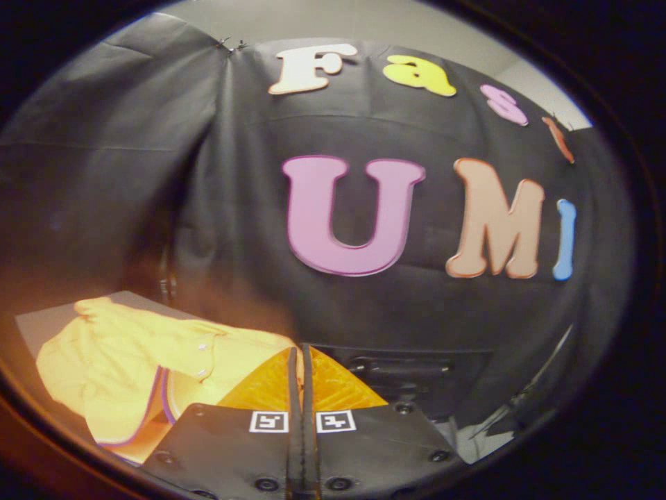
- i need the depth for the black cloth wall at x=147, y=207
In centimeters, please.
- 42.5cm
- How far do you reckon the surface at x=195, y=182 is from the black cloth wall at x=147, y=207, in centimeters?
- 15.8cm
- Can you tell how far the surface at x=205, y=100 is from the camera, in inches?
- 17.8in
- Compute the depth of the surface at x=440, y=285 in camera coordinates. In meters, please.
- 0.502m
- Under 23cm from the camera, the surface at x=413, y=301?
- No
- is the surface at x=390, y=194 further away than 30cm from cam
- Yes
